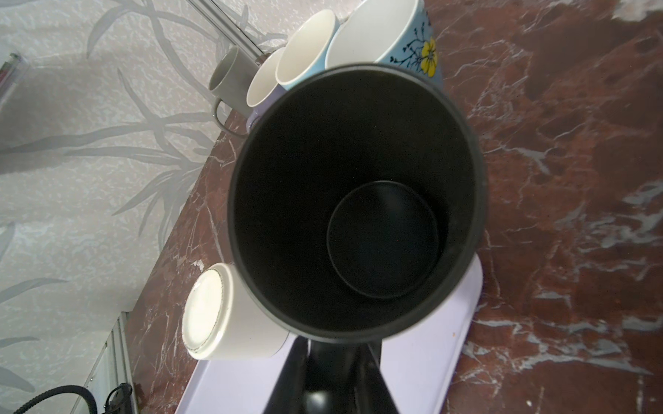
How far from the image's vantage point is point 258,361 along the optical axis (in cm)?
28.1

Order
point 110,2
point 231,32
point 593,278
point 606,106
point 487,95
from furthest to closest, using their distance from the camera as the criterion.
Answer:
point 231,32
point 110,2
point 487,95
point 606,106
point 593,278

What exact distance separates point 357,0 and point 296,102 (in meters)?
0.46

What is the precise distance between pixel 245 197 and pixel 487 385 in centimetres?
18.2

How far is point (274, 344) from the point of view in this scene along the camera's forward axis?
10.19 inches

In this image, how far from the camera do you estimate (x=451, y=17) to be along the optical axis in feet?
0.94

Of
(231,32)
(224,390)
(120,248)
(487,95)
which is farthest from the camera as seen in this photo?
(231,32)

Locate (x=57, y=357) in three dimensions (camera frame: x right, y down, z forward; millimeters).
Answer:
(-631, 325, 564)

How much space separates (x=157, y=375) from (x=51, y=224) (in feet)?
1.27

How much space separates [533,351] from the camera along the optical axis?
0.501 feet

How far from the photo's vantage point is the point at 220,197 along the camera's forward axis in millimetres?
500

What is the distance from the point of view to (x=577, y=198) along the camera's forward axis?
16.5 cm

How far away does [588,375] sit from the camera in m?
0.14

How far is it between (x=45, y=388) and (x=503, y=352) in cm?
91.3

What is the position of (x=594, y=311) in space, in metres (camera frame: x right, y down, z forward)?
(0.147, 0.055, 0.143)

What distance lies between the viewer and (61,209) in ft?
1.70

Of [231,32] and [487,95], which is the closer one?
[487,95]

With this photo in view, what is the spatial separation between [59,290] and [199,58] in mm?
594

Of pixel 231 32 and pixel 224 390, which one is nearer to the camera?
pixel 224 390

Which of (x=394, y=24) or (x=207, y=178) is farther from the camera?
(x=207, y=178)

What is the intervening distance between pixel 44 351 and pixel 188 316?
61.1 cm

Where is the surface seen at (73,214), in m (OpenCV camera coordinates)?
(-0.558, 0.014, 0.530)

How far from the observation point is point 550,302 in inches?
6.12
